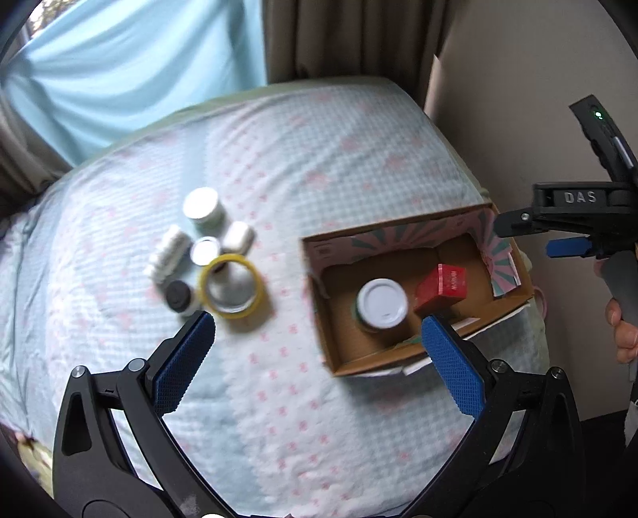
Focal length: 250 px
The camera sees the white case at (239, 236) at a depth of 16 inches.
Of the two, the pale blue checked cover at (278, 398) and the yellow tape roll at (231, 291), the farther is the yellow tape roll.
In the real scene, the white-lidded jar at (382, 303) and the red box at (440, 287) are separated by 3 inches, point to point.
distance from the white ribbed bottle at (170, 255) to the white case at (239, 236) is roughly 5 inches
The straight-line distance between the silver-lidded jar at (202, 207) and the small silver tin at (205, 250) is 3 inches.
